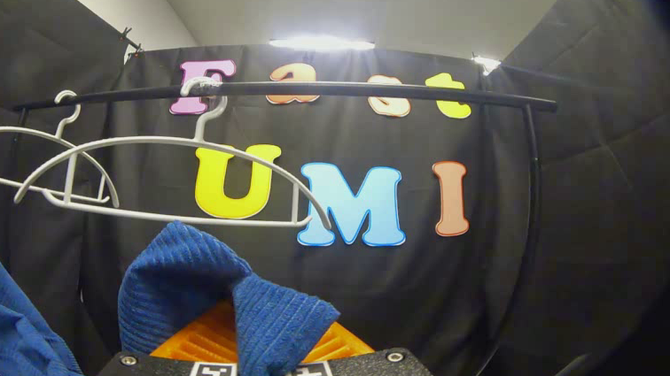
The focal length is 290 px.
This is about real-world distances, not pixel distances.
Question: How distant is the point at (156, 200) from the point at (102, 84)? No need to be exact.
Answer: ~73 cm

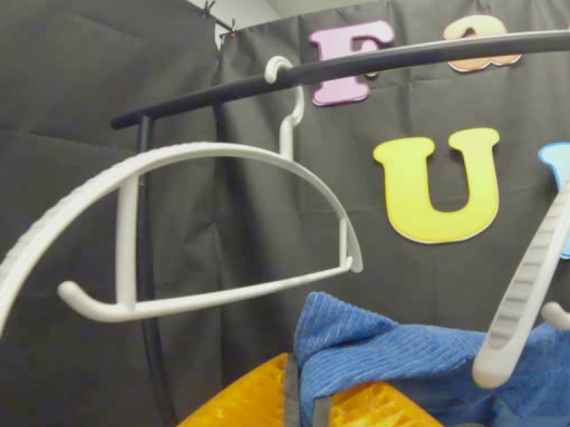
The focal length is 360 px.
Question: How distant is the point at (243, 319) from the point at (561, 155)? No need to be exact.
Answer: ~90 cm

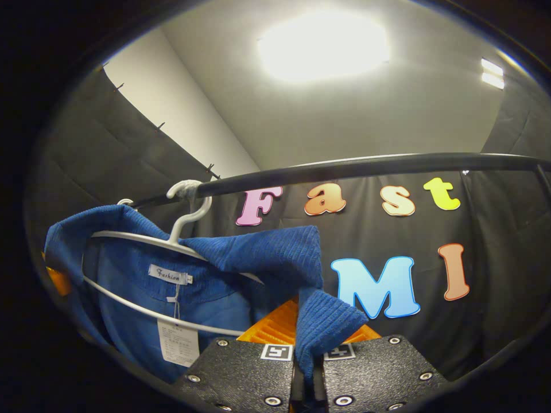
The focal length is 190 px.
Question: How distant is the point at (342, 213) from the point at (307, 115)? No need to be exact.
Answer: ~172 cm

